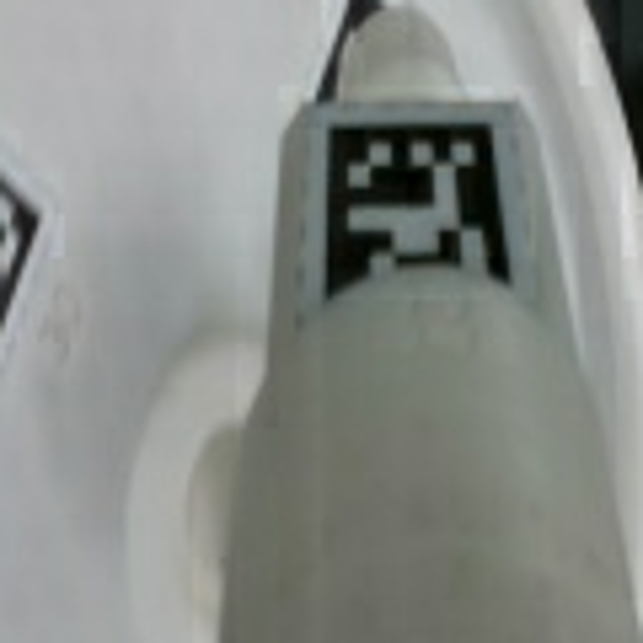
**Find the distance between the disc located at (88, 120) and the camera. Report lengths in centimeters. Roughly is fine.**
19

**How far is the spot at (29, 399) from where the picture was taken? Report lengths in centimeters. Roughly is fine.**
19

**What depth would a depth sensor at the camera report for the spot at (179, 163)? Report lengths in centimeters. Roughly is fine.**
19

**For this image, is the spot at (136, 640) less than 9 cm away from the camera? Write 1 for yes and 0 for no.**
0

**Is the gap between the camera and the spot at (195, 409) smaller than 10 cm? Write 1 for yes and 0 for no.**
0

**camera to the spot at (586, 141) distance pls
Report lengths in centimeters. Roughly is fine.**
20

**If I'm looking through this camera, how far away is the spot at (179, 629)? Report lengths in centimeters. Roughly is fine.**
19

